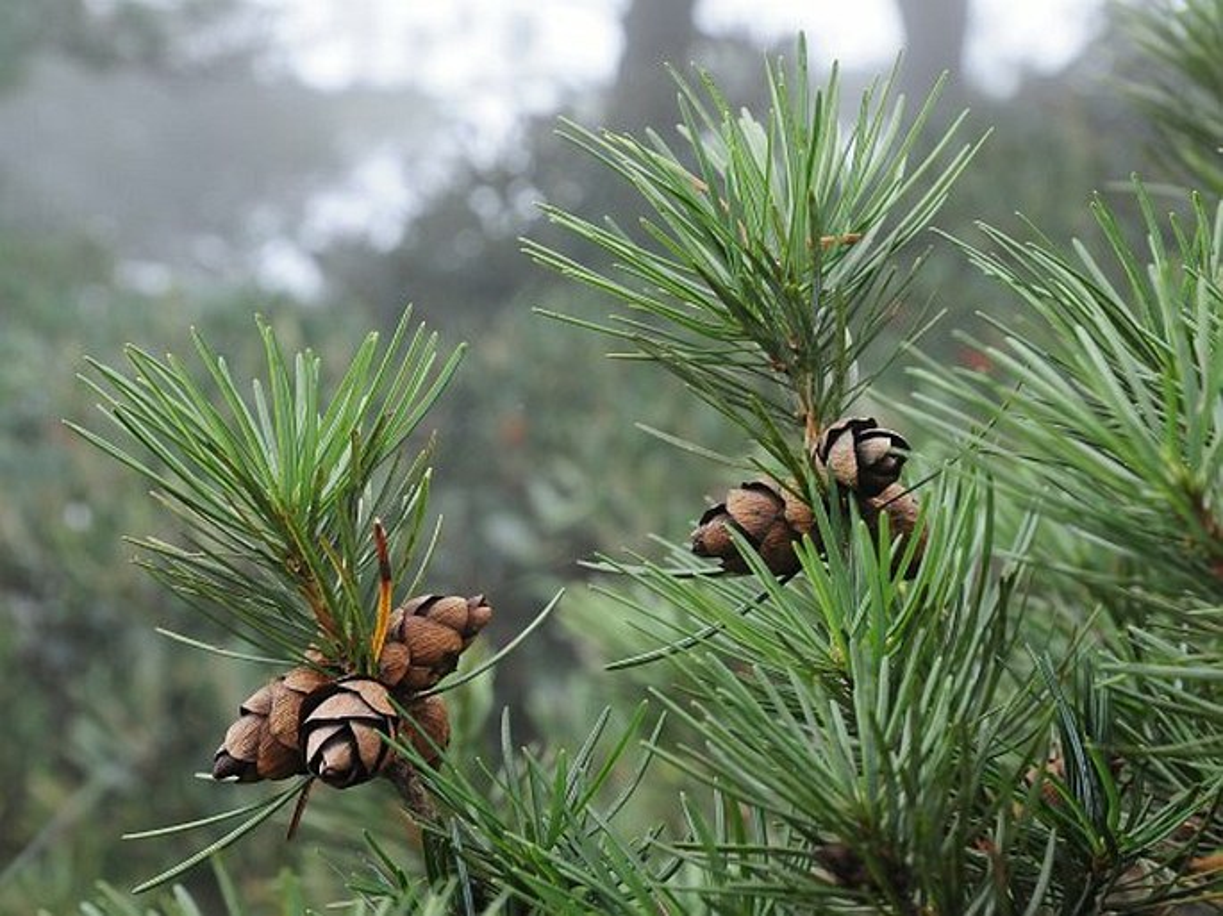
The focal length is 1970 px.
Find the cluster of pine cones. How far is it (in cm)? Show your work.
Pixel: (356, 706)
Endpoints: (216, 777), (491, 613)
Apparent size = √((491 − 216)² + (777 − 613)²) = 320 px
Actual size ≈ 4.5 cm
Depth = focal length × actual size / apparent size = 1970 × 4.5 / 320 = 27.7 cm
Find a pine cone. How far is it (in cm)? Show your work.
Pixel: (756, 525)
Endpoints: (693, 540), (811, 516)
Apparent size = √((811 − 693)² + (540 − 516)²) = 120 px
Actual size ≈ 1.7 cm
Depth = focal length × actual size / apparent size = 1970 × 1.7 / 120 = 27.9 cm
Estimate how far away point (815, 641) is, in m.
0.267
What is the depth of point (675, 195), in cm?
28.8
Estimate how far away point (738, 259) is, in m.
0.288
